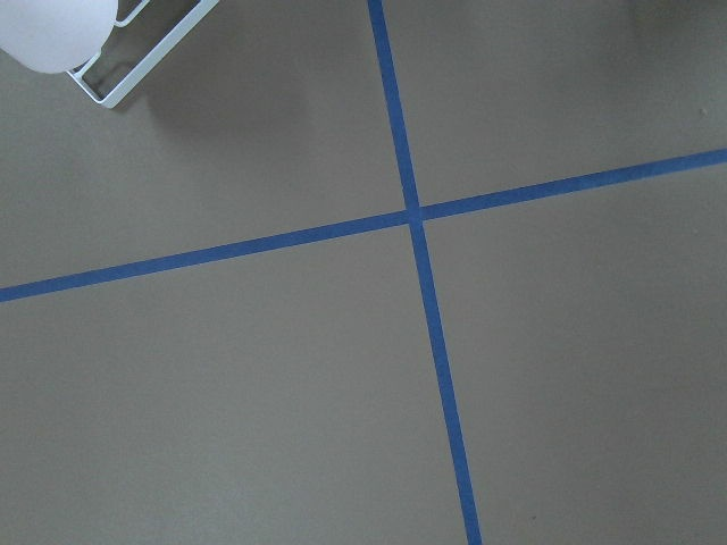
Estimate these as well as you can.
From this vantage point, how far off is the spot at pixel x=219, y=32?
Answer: around 38.0 cm
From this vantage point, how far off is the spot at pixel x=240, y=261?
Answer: around 38.6 cm
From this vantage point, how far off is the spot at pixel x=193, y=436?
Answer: around 39.4 cm
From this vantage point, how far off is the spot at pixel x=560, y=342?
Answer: around 37.2 cm
